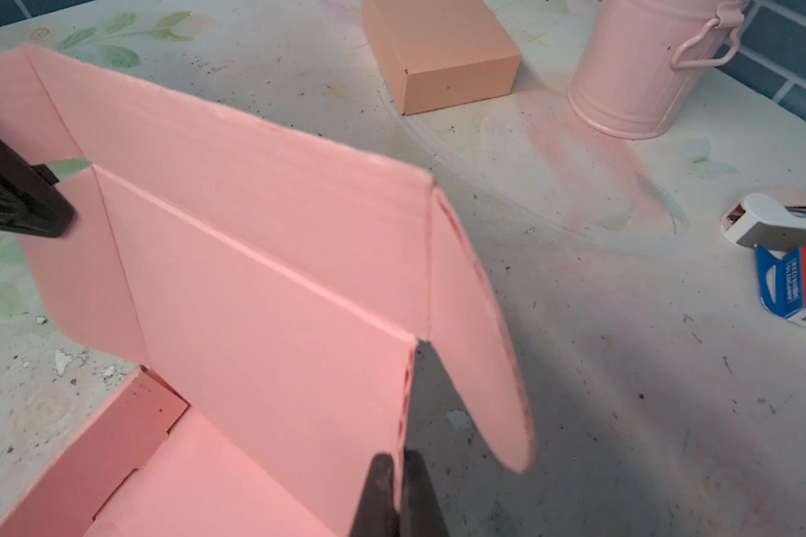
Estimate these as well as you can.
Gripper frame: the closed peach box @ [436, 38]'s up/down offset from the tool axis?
2.6 inches up

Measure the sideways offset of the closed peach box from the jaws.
1.7 inches right

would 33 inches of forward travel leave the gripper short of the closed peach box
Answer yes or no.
no

